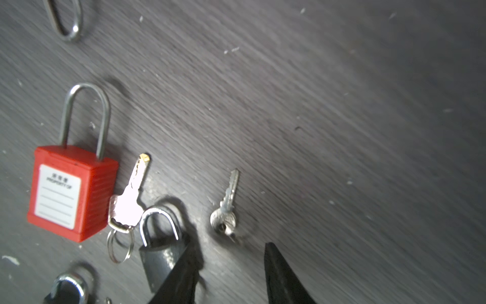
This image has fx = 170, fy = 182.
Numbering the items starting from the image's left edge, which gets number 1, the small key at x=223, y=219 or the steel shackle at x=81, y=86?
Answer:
the steel shackle
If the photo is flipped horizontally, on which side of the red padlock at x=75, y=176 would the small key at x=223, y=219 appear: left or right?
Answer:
left
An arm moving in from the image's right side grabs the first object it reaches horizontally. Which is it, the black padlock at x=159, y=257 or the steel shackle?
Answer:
the black padlock
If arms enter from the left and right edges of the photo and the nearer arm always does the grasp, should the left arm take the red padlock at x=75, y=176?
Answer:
yes
